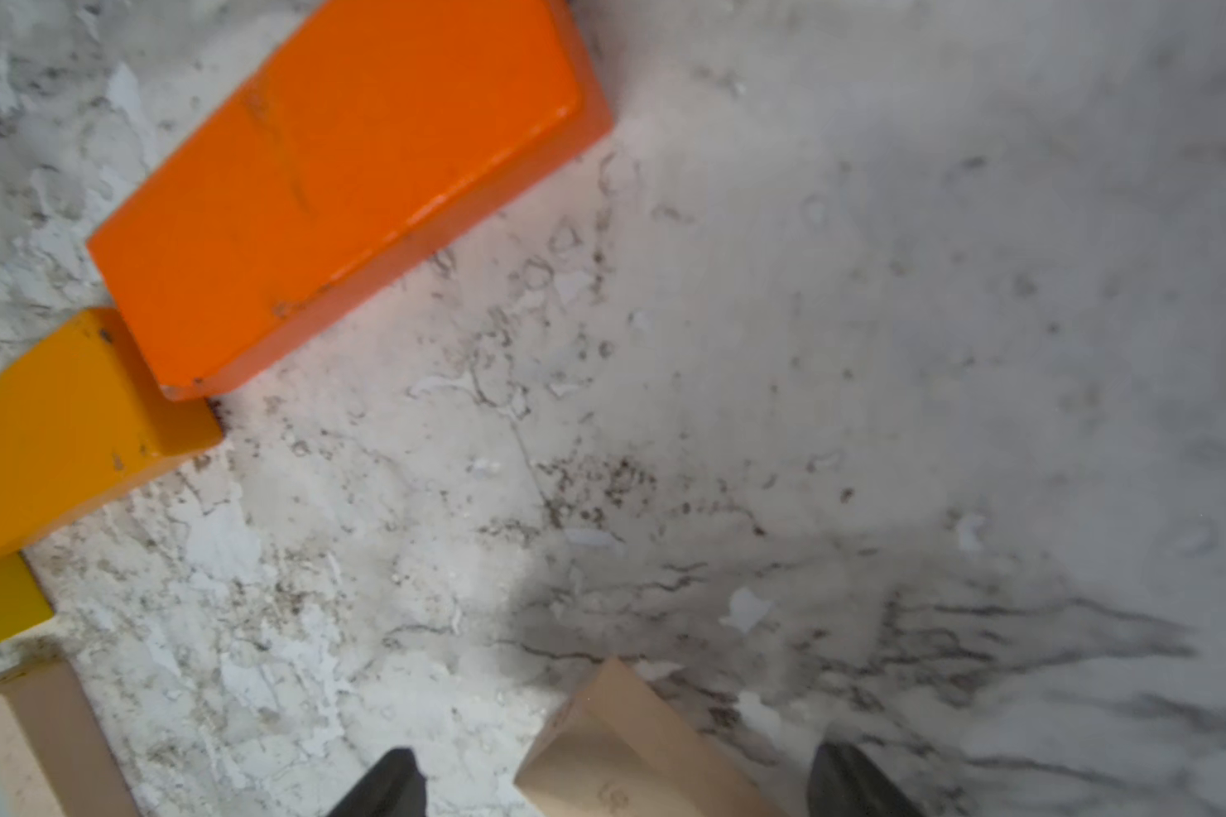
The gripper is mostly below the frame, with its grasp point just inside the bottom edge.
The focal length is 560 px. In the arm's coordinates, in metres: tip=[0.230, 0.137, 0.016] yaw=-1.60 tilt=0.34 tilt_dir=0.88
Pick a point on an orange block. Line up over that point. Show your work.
Orange block: pixel (69, 429)
Going straight down, the gripper lands at: (609, 786)
Error right in the picture ≈ -0.111 m
Error up in the picture ≈ 0.052 m
Picture right, in the arm's axes = (cos(yaw), sin(yaw)) = (cos(-1.60), sin(-1.60)) = (-0.029, -1.000)
Picture up, in the arm's axes = (-sin(yaw), cos(yaw)) = (1.000, -0.029)
Move = error right × picture right + error up × picture up = -0.111 × (-0.029, -1.000) + 0.052 × (1.000, -0.029) = (0.055, 0.109) m
Goal = tip + move = (0.230, 0.137) + (0.055, 0.109) = (0.285, 0.246) m
Distance to move = √(0.055² + 0.109²) = 0.122 m
Already lined up (within 0.02 m)? 0.122 ≥ 0.02, so no
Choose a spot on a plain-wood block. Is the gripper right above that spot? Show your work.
Plain-wood block: pixel (25, 712)
Going straight down, the gripper lands at: (609, 786)
Error right in the picture ≈ -0.162 m
Error up in the picture ≈ -0.024 m (measured parallel to the ground, though from here the point appears above the landing spot)
Picture right, in the arm's axes = (cos(yaw), sin(yaw)) = (cos(-1.60), sin(-1.60)) = (-0.029, -1.000)
Picture up, in the arm's axes = (-sin(yaw), cos(yaw)) = (1.000, -0.029)
Move = error right × picture right + error up × picture up = -0.162 × (-0.029, -1.000) + (-0.024) × (1.000, -0.029) = (-0.019, 0.163) m
Goal = tip + move = (0.230, 0.137) + (-0.019, 0.163) = (0.211, 0.300) m
Distance to move = √((-0.019)² + 0.163²) = 0.164 m
Lined up (within 0.02 m)? 0.164 ≥ 0.02, so no
